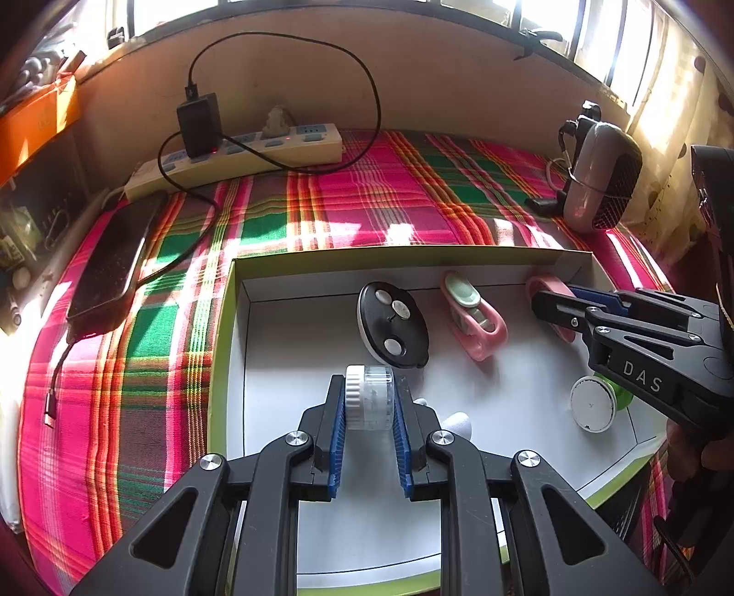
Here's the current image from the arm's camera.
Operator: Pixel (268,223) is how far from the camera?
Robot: 7.8in
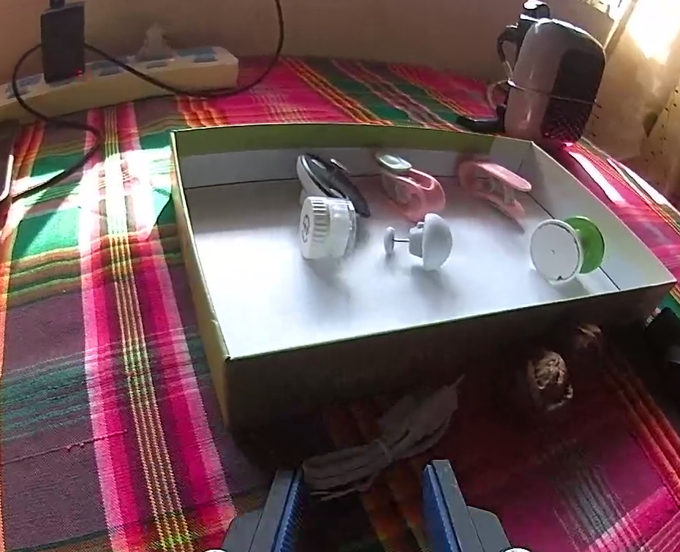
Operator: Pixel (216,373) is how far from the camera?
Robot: 5.2in
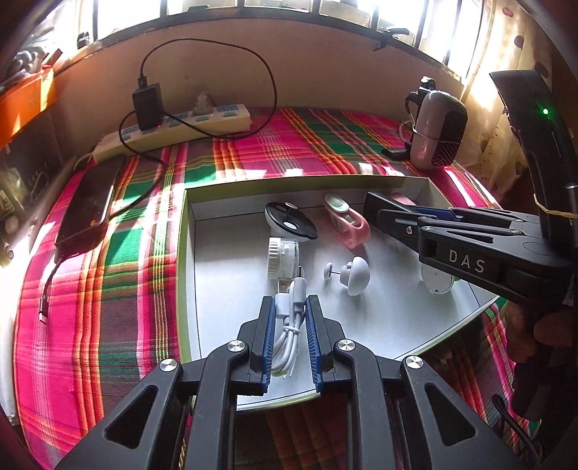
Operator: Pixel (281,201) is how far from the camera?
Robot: 7.2in
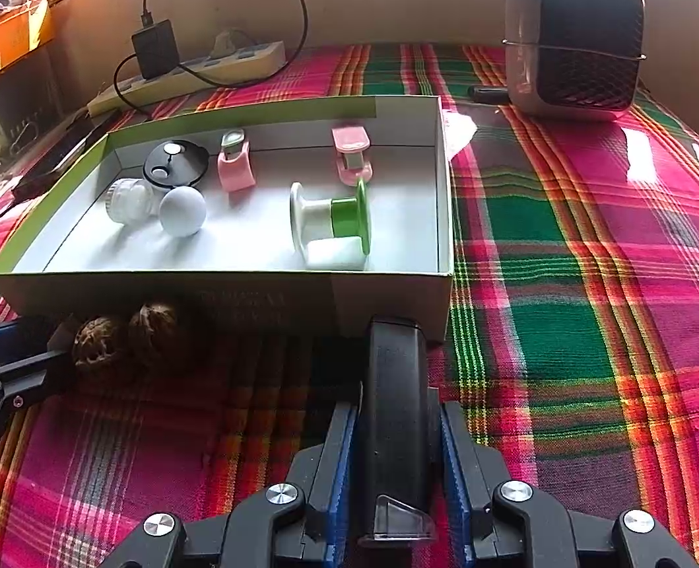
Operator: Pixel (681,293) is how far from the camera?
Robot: 5.8in
